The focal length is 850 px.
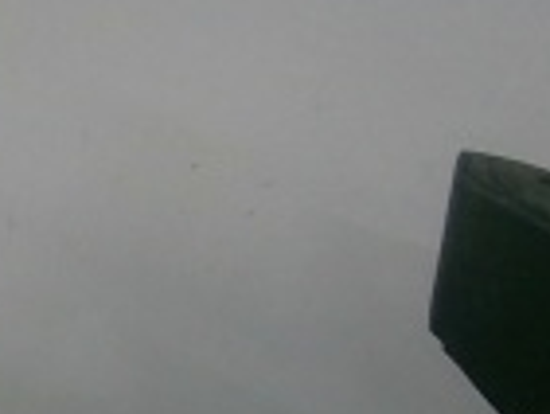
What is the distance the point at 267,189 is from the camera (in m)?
0.15

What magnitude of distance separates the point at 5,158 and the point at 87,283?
35mm

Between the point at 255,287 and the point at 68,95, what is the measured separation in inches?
2.31

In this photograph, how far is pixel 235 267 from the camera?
0.14m

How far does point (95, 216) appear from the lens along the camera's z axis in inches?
5.86

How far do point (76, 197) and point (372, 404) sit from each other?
6.2 cm

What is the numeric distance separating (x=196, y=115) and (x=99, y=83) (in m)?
0.02

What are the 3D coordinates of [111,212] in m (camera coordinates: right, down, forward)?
(-0.029, 0.001, 0.149)

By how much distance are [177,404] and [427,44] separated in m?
0.09

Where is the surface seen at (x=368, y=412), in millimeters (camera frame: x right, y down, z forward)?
(12, 29, 127)

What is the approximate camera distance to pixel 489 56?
0.561ft

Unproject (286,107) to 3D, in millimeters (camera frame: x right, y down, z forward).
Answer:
(1, -19, 164)

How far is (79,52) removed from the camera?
6.89 inches

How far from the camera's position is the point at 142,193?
15.2 centimetres

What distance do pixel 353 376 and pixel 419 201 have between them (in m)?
0.04

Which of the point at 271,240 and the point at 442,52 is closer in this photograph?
the point at 271,240

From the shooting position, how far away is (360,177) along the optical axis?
154mm

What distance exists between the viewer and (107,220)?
0.15 m

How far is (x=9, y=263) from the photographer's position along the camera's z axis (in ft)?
0.47
